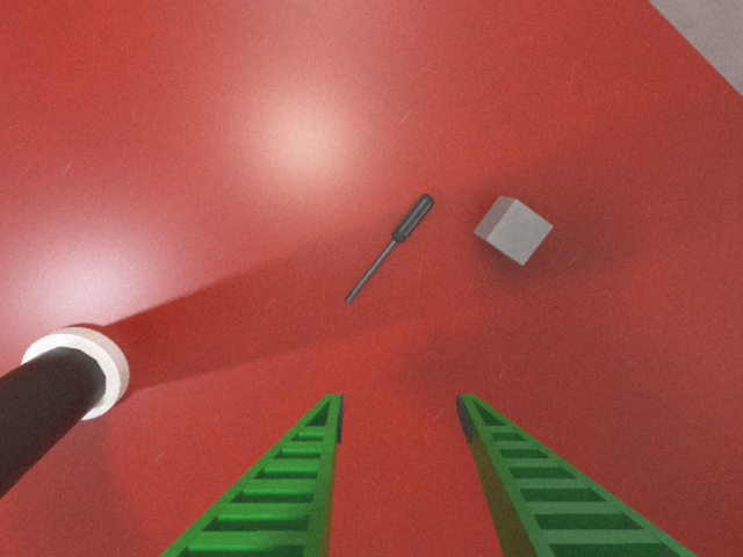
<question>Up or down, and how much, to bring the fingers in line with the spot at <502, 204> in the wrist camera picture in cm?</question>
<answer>In gripper coordinates, the vertical delta from the gripper's pointing axis to the spot at <502, 204> is 2.6 cm up.</answer>
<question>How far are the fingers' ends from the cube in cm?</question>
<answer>The Euclidean distance from the gripper fingertips to the cube is 26.8 cm.</answer>
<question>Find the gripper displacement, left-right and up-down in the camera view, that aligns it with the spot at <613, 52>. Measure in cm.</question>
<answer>In the wrist camera view, aligning the jaws with the spot at <613, 52> takes a move of 20.0 cm right and 15.0 cm up.</answer>
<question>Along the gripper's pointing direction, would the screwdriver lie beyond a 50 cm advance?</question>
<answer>No</answer>
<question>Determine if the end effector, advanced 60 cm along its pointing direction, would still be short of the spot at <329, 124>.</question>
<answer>No</answer>
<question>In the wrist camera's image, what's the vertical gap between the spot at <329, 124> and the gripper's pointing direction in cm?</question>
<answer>From the hand camera's perspective, the spot at <329, 124> is offset from the gripper centerline by 9.2 cm up.</answer>
